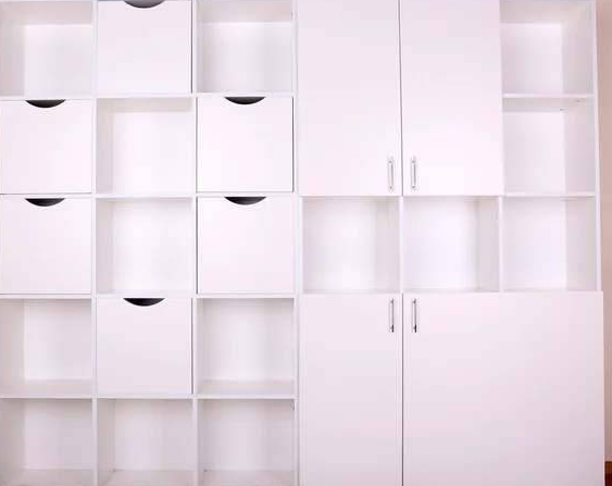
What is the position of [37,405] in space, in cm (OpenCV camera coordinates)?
(-135, 81, 294)

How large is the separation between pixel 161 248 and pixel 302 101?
102cm

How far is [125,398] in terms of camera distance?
272 cm

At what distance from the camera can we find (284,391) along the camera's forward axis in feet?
8.69

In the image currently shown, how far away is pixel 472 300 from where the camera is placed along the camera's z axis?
2603 millimetres

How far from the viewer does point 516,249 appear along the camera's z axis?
2.95 m

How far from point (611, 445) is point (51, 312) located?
2.92 m

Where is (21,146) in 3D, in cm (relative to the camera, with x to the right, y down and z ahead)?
(-130, -44, 267)

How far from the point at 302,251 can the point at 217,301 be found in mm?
574

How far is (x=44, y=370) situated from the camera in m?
2.93

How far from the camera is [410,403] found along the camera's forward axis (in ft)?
8.45

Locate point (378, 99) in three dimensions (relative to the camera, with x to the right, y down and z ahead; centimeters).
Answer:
(33, -64, 263)

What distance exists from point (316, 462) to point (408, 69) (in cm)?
179

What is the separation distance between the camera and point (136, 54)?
2670 mm

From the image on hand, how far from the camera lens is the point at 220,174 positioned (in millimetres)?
2647

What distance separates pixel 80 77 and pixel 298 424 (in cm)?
202

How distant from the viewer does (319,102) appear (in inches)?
103

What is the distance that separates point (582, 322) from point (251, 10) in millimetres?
2095
